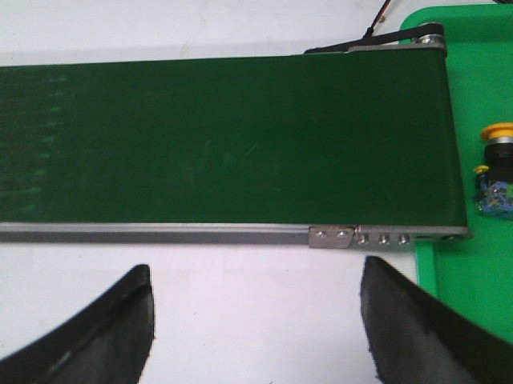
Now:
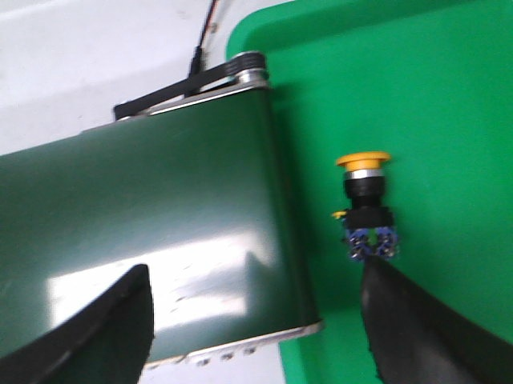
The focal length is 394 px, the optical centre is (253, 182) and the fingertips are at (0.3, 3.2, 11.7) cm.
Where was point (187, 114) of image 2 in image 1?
[377, 56]
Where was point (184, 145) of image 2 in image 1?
[371, 77]
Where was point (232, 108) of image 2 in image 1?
[414, 58]
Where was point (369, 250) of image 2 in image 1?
[505, 200]
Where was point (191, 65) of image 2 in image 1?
[364, 37]
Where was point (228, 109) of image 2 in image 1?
[411, 58]
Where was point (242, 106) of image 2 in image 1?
[423, 59]
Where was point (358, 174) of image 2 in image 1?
[506, 137]
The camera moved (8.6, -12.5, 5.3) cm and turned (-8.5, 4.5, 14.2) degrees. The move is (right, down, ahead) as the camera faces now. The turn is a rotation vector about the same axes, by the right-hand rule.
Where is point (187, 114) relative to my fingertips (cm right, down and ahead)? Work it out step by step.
In image 1: (377, 56)
Lens distortion: small
Without the rotation = (377, 56) rotated by (8.5, -4.5, -14.2) degrees = (308, -33)
Disparity in y = -33 - 114 = -147 px
Pixels from centre = -33 - 182 = -215 px
Depth = (focal length * move down - pixels from centre * move ahead) / disparity = (394 * (-12.5) - (-215) * 5.3) / (-147) = (-4925 - (-1139.5)) / (-147) = -3785.5 / (-147) = 25.8 cm
Right of the camera = (x - centre x) * depth / focal length = (187 - 253) * 25.8 / 394 = -4.3 cm
Down from the camera = (y - centre y) * depth / focal length = (114 - 182) * 25.8 / 394 = -4.5 cm
From the fingertips = (right, down, depth) - fingertips = (-4.3, -4.5, 25.8) - (0.3, 3.2, 11.7) = (-4.6, -7.7, 14.1) cm
Would closing now pinch that exact spot? no
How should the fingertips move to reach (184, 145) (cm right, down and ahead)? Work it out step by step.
In image 1: (371, 77)
Lens distortion: small
Without the rotation = (371, 77) rotated by (8.5, -4.5, -14.2) degrees = (306, -9)
Disparity in y = -9 - 145 = -154 px
Pixels from centre = -9 - 182 = -191 px
Depth = (focal length * move down - pixels from centre * move ahead) / disparity = (394 * (-12.5) - (-191) * 5.3) / (-154) = (-4925 - (-1012.3)) / (-154) = -3912.7 / (-154) = 25.4 cm
Right of the camera = (x - centre x) * depth / focal length = (184 - 253) * 25.4 / 394 = -4.4 cm
Down from the camera = (y - centre y) * depth / focal length = (145 - 182) * 25.4 / 394 = -2.4 cm
From the fingertips = (right, down, depth) - fingertips = (-4.4, -2.4, 25.4) - (0.3, 3.2, 11.7) = (-4.7, -5.6, 13.7) cm
Would closing now pinch that exact spot? no
